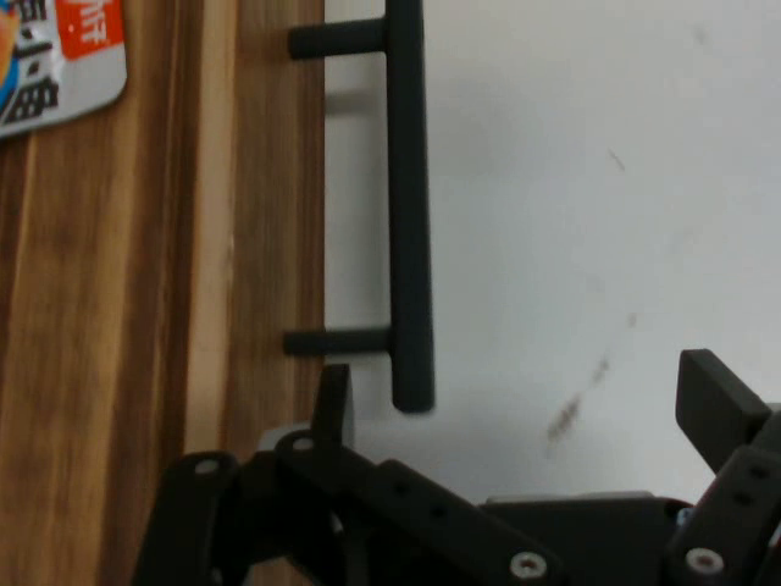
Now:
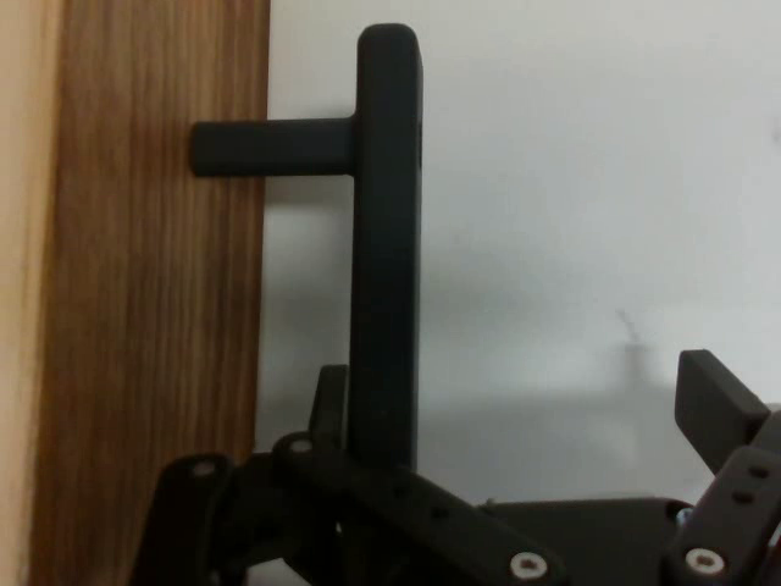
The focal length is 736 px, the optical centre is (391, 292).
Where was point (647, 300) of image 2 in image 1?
[624, 142]
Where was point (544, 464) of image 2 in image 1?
[563, 248]
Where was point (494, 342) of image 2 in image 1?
[526, 177]
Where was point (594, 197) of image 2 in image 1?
[587, 83]
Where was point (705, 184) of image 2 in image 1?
[657, 70]
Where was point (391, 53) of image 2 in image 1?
out of view
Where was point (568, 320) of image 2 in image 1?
[574, 159]
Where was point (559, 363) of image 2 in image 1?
[570, 186]
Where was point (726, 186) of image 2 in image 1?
[670, 69]
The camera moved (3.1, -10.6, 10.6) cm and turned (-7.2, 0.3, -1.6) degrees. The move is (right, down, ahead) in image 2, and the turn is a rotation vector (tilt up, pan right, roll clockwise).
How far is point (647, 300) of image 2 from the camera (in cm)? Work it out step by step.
Match in image 1: (624, 142)
Lens distortion: small
Without the rotation = (624, 142) rotated by (7.2, -0.3, 1.6) degrees = (633, 50)
Shift in y = 50 - 300 = -250 px
Pixels from centre = 50 - 292 = -242 px
Depth = (focal length * move down - pixels from centre * move ahead) / shift = (736 * (-10.6) - (-242) * 10.6) / (-250) = (-7801.6 - (-2565.2)) / (-250) = -5236.4 / (-250) = 20.9 cm
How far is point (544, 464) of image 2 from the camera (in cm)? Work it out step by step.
Match in image 1: (563, 248)
Lens distortion: small
Without the rotation = (563, 248) rotated by (7.2, -0.3, 1.6) degrees = (564, 159)
Shift in y = 159 - 464 = -305 px
Pixels from centre = 159 - 292 = -133 px
Depth = (focal length * move down - pixels from centre * move ahead) / shift = (736 * (-10.6) - (-133) * 10.6) / (-305) = (-7801.6 - (-1409.8)) / (-305) = -6391.8 / (-305) = 21.0 cm
